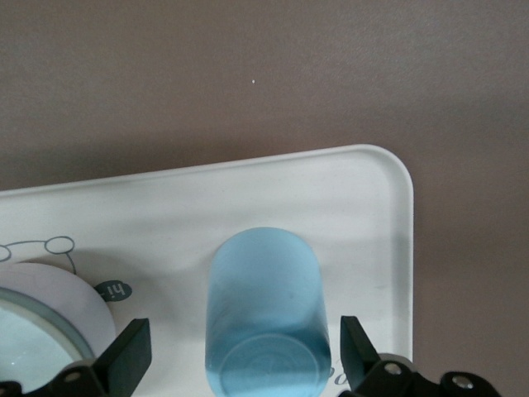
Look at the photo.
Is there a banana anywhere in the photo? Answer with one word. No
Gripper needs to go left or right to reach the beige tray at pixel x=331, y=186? right
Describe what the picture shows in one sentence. A light blue cup and a pale round container sit on a white tray with rounded corners, with black gripper fingers reaching in from the bottom edge.
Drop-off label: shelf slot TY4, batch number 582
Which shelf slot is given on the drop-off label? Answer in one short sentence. The shelf slot is TY4.
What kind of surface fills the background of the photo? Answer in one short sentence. The background is a plain brown surface.
